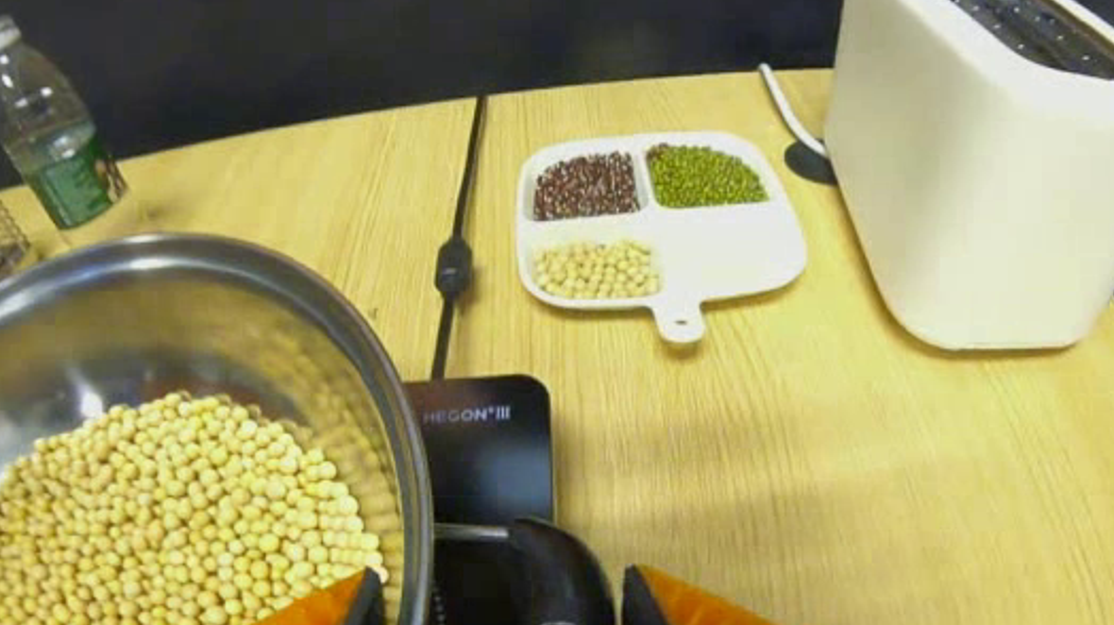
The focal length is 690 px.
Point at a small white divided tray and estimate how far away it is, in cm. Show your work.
Pixel: (728, 249)
Edges: (516, 247), (801, 230)
Apparent size = √((801 - 516)² + (247 - 230)²) = 286 px
True size ≈ 17.1 cm
Distance = focal length × true size / apparent size = 690 × 17.1 / 286 = 41.3 cm
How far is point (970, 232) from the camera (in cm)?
24.8
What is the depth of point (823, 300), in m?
0.346
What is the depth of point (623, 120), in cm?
53.6
